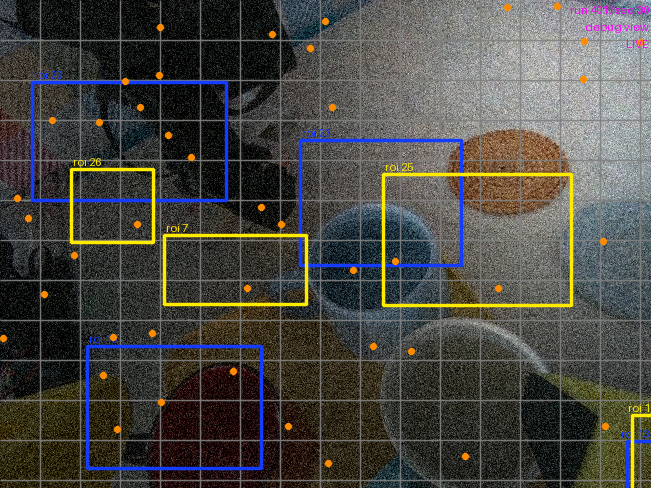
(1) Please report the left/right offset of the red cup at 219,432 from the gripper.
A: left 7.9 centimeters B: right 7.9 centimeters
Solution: A
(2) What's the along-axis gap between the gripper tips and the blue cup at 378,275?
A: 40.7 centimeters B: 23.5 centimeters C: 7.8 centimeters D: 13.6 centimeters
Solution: B
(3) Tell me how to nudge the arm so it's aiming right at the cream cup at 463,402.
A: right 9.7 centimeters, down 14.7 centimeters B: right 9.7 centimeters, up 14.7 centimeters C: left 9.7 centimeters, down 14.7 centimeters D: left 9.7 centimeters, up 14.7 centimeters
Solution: A
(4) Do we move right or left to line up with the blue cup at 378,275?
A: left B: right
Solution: B
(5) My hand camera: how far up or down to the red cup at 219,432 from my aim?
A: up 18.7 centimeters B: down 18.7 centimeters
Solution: B
